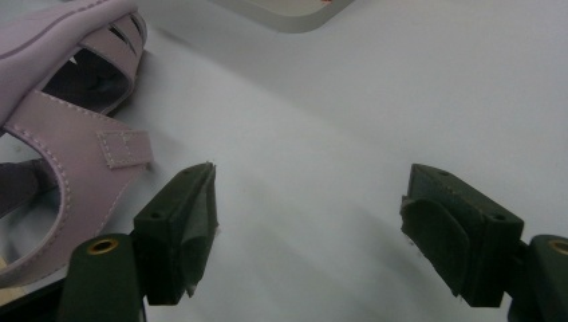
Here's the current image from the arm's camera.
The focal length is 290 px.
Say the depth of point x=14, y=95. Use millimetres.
96 mm.
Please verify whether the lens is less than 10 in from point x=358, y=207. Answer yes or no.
Yes.
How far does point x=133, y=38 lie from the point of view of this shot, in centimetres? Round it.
16 cm.
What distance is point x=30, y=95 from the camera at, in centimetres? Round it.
10 cm.
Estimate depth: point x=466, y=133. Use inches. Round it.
6 in.
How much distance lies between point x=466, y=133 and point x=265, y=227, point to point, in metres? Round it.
0.11 m.
